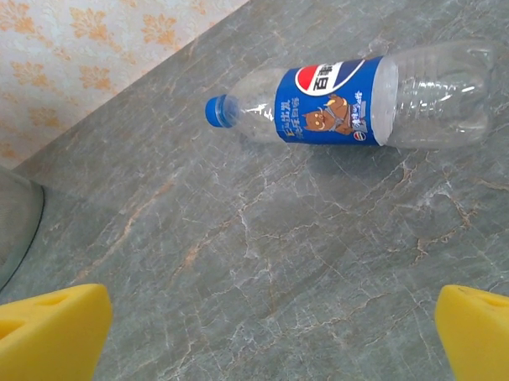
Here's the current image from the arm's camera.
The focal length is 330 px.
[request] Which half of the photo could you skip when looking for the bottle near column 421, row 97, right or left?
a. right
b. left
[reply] b.
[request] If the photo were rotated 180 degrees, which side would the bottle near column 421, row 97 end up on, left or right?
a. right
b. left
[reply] b.
